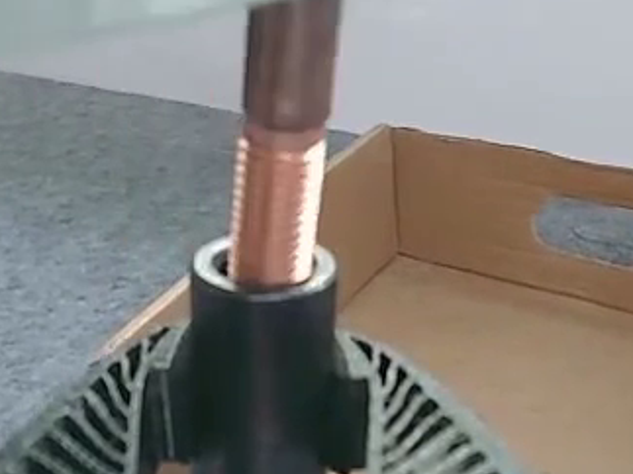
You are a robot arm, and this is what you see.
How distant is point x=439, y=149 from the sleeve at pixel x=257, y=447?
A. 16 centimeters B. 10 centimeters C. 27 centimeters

C

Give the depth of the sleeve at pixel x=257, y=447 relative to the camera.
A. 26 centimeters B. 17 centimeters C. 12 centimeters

C

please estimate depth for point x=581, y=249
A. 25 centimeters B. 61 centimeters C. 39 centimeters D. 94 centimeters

C

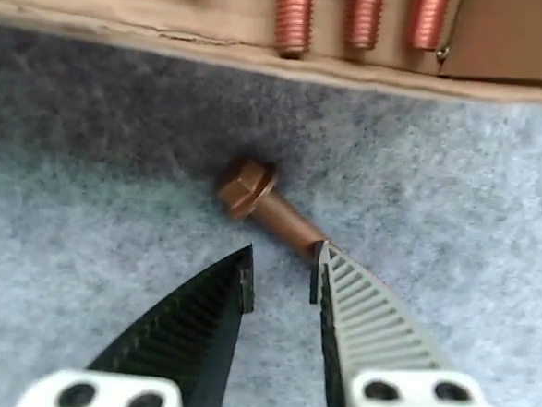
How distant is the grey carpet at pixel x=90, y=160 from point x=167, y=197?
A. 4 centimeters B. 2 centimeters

B

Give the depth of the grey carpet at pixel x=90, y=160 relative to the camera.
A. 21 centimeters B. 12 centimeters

B

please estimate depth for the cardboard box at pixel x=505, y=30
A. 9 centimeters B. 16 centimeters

A

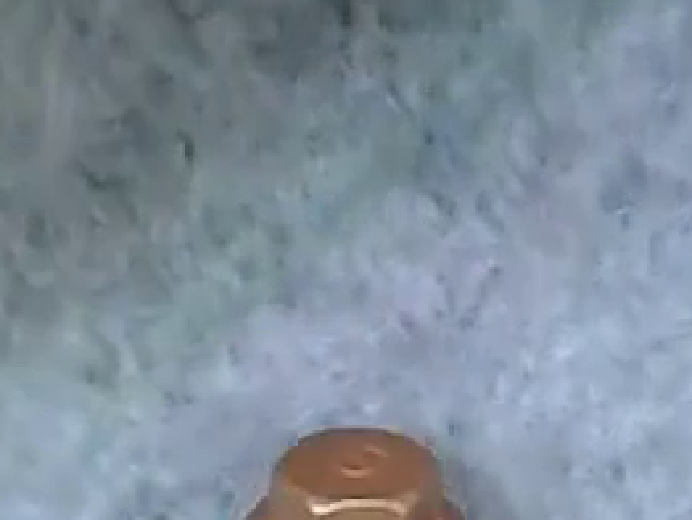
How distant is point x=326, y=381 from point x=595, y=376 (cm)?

3 centimeters

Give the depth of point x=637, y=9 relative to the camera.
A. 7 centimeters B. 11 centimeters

B

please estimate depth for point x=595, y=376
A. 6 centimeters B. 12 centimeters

B

